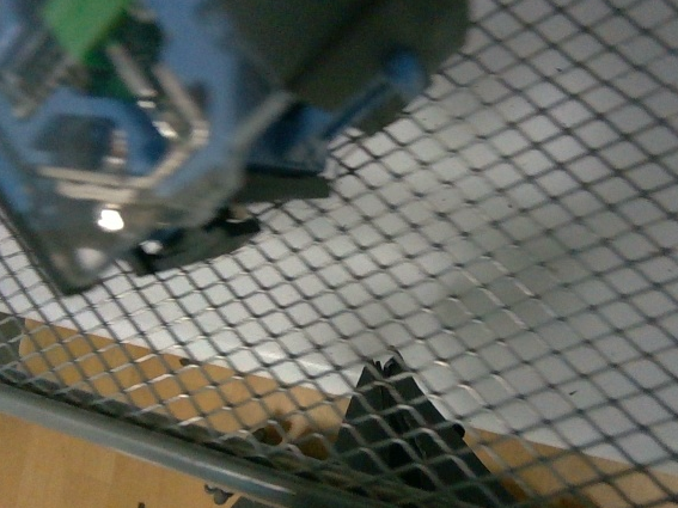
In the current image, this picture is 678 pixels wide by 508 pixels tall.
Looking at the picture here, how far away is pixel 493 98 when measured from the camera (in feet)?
0.47

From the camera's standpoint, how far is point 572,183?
13.7 cm

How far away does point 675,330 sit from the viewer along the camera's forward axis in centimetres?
12.8

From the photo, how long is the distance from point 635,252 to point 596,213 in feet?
0.05

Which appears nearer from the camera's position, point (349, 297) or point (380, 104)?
point (380, 104)

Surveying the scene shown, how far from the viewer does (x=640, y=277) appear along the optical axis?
0.13 meters

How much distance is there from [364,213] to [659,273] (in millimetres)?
83

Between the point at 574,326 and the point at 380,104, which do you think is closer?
the point at 380,104

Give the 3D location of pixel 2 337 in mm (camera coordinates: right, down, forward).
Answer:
(-84, 21, 114)

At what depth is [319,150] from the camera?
7.2cm

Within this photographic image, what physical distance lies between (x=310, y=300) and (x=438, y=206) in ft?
0.16

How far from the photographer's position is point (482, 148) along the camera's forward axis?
0.14 metres

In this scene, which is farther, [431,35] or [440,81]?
[440,81]

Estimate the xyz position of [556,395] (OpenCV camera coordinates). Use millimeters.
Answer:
(61, 40, 134)

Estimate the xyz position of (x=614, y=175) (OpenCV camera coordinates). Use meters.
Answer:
(0.077, -0.022, 0.135)

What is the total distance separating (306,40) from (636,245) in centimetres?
12.2

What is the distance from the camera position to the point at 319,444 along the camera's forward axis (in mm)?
83

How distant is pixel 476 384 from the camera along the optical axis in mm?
139

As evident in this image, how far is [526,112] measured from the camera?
0.462ft

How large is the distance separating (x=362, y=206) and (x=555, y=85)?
0.215ft
